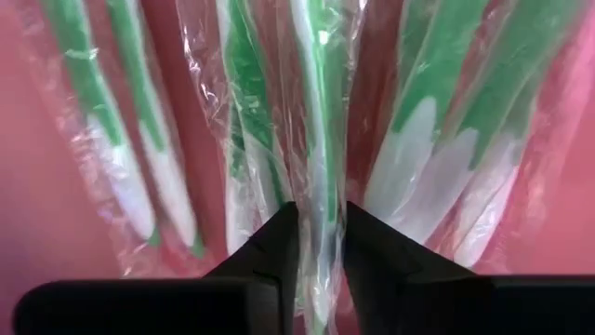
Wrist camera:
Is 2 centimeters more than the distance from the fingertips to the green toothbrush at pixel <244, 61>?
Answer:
no
